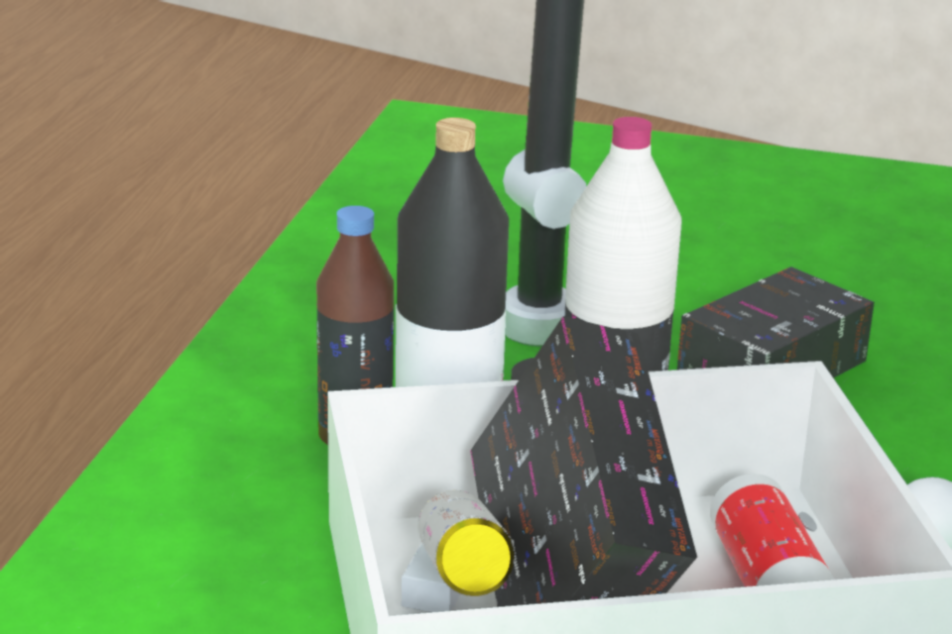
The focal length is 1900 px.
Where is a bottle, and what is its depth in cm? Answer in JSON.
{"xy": [451, 269], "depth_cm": 146.2}
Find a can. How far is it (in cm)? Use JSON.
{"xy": [465, 543], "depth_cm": 125.9}
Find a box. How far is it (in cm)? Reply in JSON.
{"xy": [584, 475], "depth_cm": 127.7}
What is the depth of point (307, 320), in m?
1.828
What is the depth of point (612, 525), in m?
1.230
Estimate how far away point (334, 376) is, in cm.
158.9
